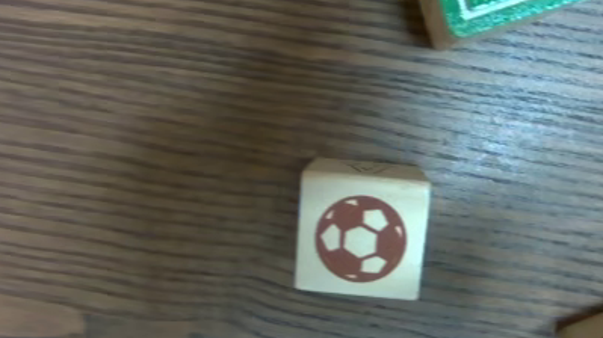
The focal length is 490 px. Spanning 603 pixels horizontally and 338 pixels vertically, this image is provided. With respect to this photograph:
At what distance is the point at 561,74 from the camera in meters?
0.130

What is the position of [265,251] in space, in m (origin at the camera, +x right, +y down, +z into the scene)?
(-0.011, 0.025, 0.151)

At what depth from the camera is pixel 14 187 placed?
161mm

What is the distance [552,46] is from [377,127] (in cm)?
5.2

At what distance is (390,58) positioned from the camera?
0.137 meters

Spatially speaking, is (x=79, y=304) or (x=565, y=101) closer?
(x=565, y=101)

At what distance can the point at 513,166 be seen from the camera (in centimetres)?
13.5

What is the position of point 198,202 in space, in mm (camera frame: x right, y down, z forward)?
(-31, 11, 152)

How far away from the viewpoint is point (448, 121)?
13.7 cm

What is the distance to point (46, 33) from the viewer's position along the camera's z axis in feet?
0.499

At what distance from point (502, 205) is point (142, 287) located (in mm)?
114

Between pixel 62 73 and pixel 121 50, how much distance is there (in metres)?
0.020

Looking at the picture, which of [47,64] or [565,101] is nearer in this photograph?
[565,101]

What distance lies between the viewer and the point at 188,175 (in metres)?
0.151

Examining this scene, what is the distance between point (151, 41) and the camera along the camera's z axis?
14.7cm

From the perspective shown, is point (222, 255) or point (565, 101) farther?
point (222, 255)

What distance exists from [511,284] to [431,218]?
0.032 m

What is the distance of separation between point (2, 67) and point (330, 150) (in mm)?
100

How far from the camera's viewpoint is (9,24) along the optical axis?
15.4 cm

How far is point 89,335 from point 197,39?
0.101 metres

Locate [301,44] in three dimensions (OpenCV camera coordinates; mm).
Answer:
(0, -35, 140)
